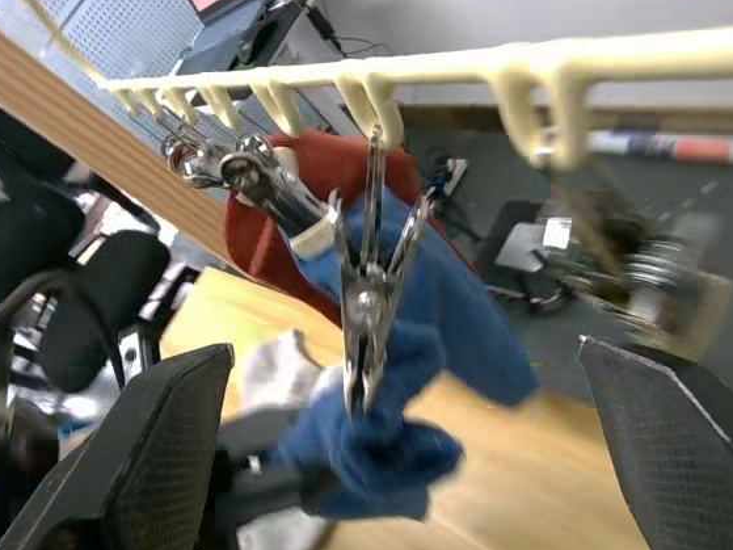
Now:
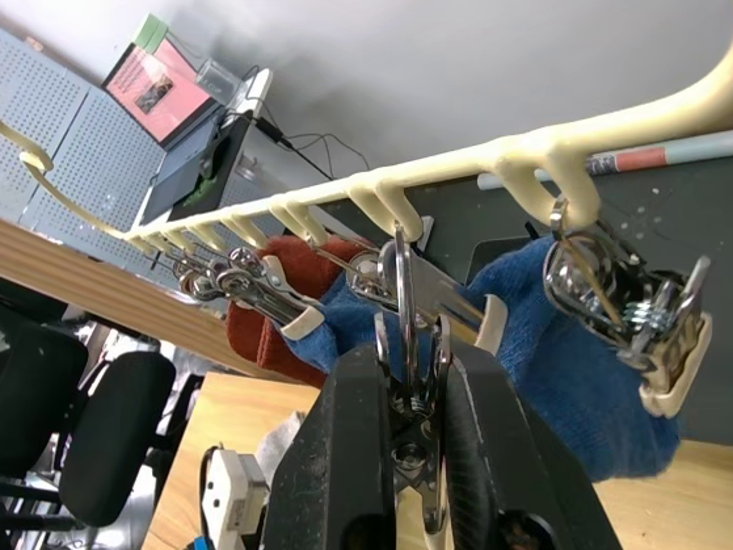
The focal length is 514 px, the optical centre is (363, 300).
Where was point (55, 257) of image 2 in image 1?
[68, 103]
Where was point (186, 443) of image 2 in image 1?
[170, 335]
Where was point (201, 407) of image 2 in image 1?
[192, 302]
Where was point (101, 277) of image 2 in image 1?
[112, 136]
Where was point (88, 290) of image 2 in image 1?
[97, 147]
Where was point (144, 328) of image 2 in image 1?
[147, 202]
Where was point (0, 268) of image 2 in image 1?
[0, 97]
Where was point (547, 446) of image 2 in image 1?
on the gripper
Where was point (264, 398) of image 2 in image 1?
[261, 306]
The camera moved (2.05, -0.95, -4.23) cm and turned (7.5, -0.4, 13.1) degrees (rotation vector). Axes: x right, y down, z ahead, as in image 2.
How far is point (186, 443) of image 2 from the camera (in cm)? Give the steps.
Match in image 1: (170, 335)
Lens distortion: small
Without the rotation = (170, 335) rotated by (-7.5, 0.4, -13.1) degrees = (191, 447)
Parallax in x = 191 - 186 = 5 px, too small to triangulate
Depth by eye ≈ 66.8 cm
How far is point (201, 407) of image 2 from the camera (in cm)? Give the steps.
Match in image 1: (192, 302)
Lens distortion: small
Without the rotation = (192, 302) rotated by (-7.5, 0.4, -13.1) degrees = (206, 408)
Parallax in x = 206 - 201 = 5 px, too small to triangulate
Depth by eye ≈ 67.9 cm
